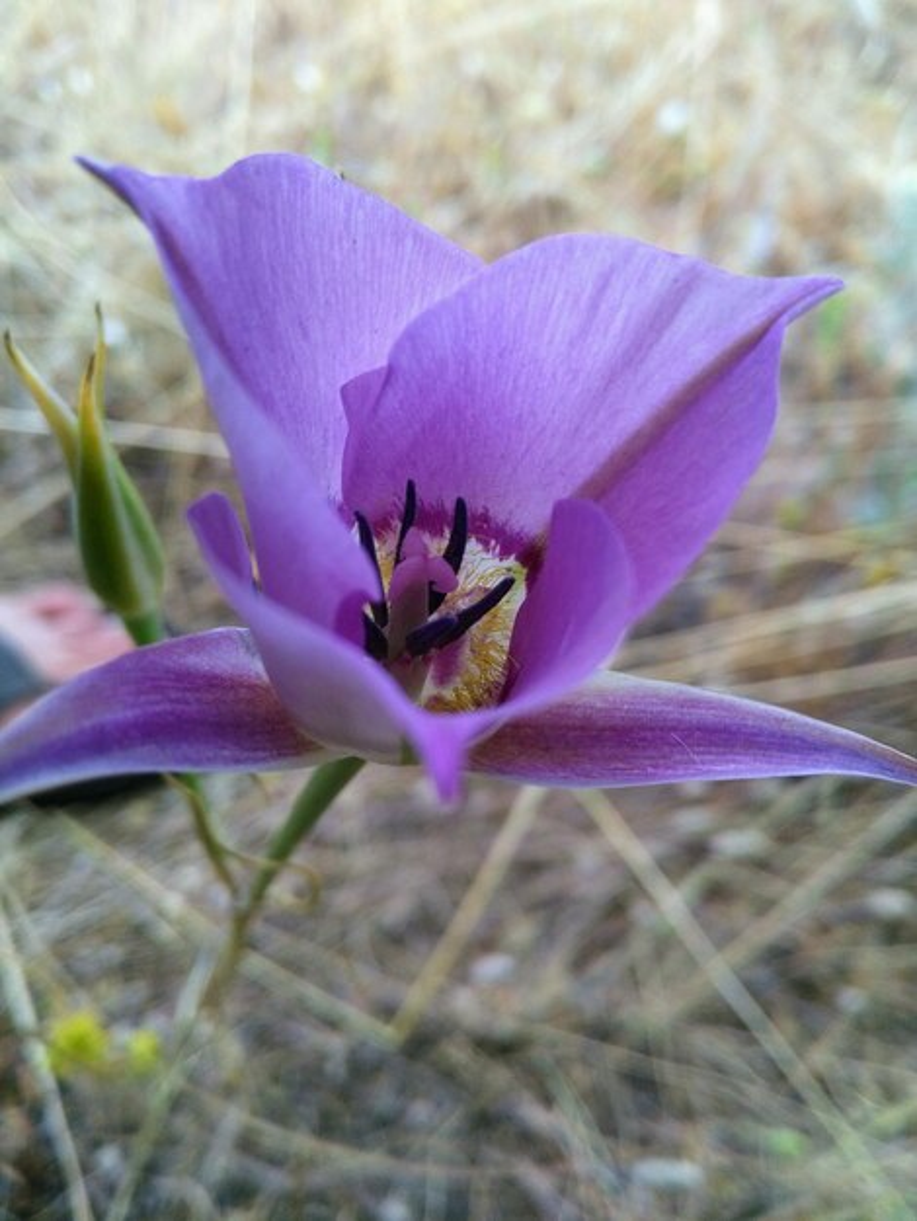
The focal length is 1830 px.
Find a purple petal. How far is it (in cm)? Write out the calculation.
Pixel: (582, 396)
Endpoints: (352, 428), (836, 287)
Size in the image = √((836 - 352)² + (428 - 287)²) = 504 px
True size ≈ 3.7 cm
Distance from the camera = focal length × true size / size in the image = 1830 × 3.7 / 504 = 13.4 cm
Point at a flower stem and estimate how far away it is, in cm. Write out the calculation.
Pixel: (276, 863)
Endpoints: (203, 1005), (338, 759)
Size in the image = √((338 - 203)² + (1005 - 759)²) = 281 px
True size ≈ 2.3 cm
Distance from the camera = focal length × true size / size in the image = 1830 × 2.3 / 281 = 15.0 cm
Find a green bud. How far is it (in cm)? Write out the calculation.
Pixel: (114, 512)
Endpoints: (98, 328), (129, 625)
Size in the image = √((129 - 98)² + (625 - 328)²) = 299 px
True size ≈ 2.5 cm
Distance from the camera = focal length × true size / size in the image = 1830 × 2.5 / 299 = 15.3 cm
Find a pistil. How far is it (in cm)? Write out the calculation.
Pixel: (420, 591)
Endpoints: (412, 480), (412, 685)
Size in the image = 685 - 480 = 205 px
True size ≈ 1.6 cm
Distance from the camera = focal length × true size / size in the image = 1830 × 1.6 / 205 = 14.3 cm
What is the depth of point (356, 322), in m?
0.136
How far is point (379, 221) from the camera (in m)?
0.134
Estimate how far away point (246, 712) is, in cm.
12.8
